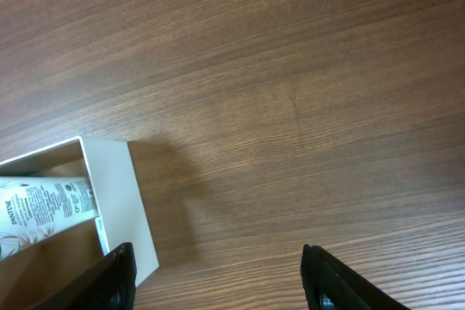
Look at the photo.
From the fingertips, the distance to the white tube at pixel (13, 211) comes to 23.2 cm.
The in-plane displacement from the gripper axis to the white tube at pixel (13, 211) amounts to 18.3 cm to the left and 7.2 cm down.
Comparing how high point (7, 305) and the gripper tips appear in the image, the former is lower.
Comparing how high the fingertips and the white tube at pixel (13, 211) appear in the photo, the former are lower.
